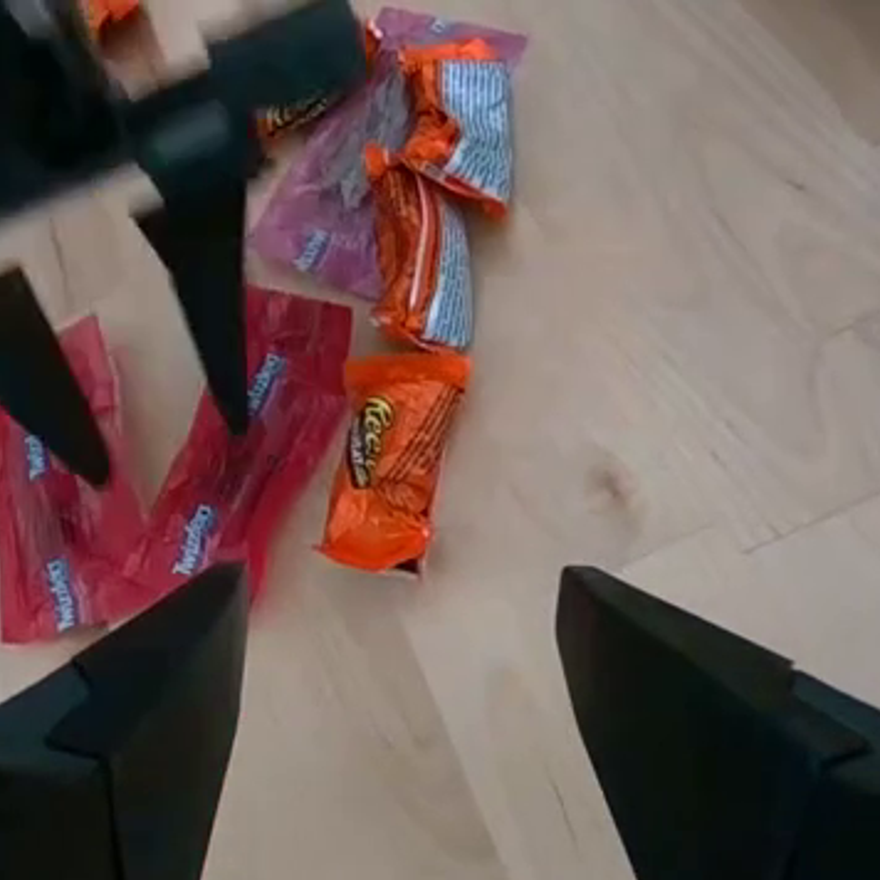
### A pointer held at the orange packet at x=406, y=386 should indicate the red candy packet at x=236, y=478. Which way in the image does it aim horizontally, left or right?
left

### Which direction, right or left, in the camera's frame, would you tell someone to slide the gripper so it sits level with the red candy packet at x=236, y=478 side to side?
left

